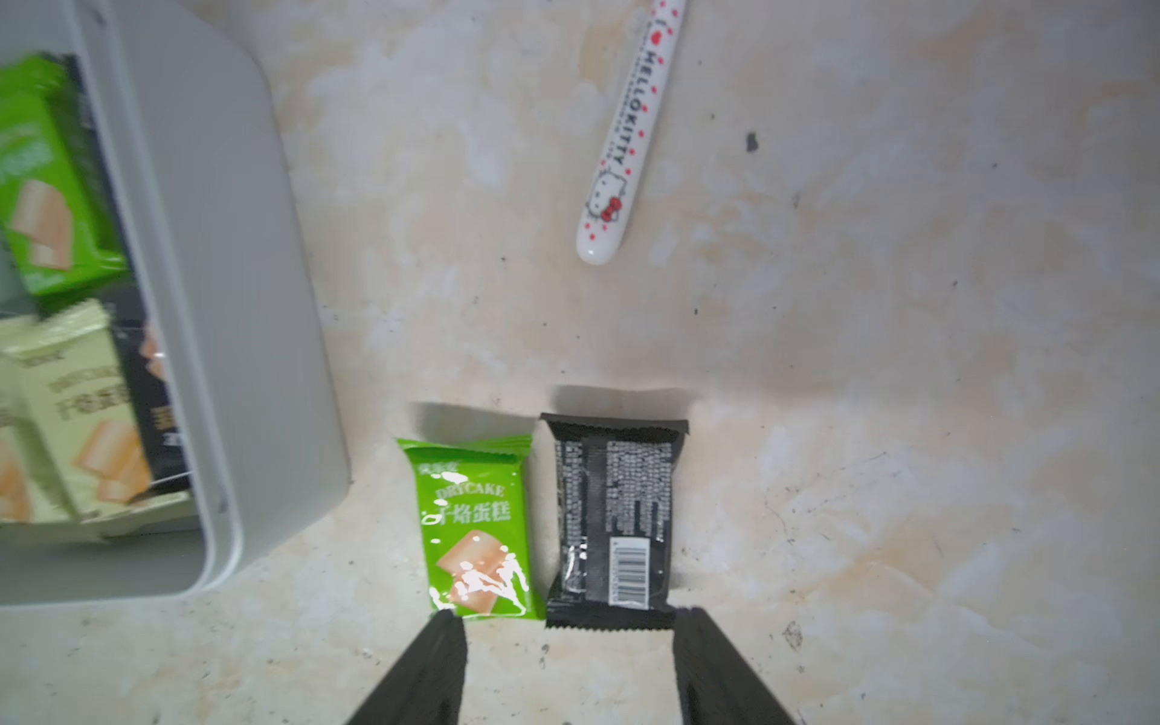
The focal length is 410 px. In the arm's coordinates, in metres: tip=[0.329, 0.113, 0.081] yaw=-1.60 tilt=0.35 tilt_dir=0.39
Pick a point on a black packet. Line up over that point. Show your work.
Black packet: at (614, 457)
Going straight down, the gripper lands at: (597, 502)
Offset right in the image ≈ 0.006 m
Offset up in the image ≈ 0.016 m
Image right, in the arm's axes = (cos(yaw), sin(yaw)) = (cos(-1.60), sin(-1.60)) = (-0.029, -1.000)
Image up, in the arm's axes = (-sin(yaw), cos(yaw)) = (1.000, -0.029)
Move = offset right · image right + offset up · image up = 0.006 · (-0.029, -1.000) + 0.016 · (1.000, -0.029) = (0.016, -0.006) m
Goal = tip + move = (0.329, 0.113) + (0.016, -0.006) = (0.345, 0.107) m
Distance to move = √(0.016² + (-0.006)²) = 0.017 m
Lined up to begin with (within 0.02 m)? 0.017 < 0.02, so yes
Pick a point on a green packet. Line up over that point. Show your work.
Green packet: at (469, 479)
Going straight down, the gripper lands at: (597, 502)
Offset right in the image ≈ -0.049 m
Offset up in the image ≈ 0.006 m
Image right, in the arm's axes = (cos(yaw), sin(yaw)) = (cos(-1.60), sin(-1.60)) = (-0.029, -1.000)
Image up, in the arm's axes = (-sin(yaw), cos(yaw)) = (1.000, -0.029)
Move = offset right · image right + offset up · image up = -0.049 · (-0.029, -1.000) + 0.006 · (1.000, -0.029) = (0.007, 0.049) m
Goal = tip + move = (0.329, 0.113) + (0.007, 0.049) = (0.336, 0.162) m
Distance to move = √(0.007² + 0.049²) = 0.049 m
Lined up to begin with (within 0.02 m)? 0.049 ≥ 0.02, so no
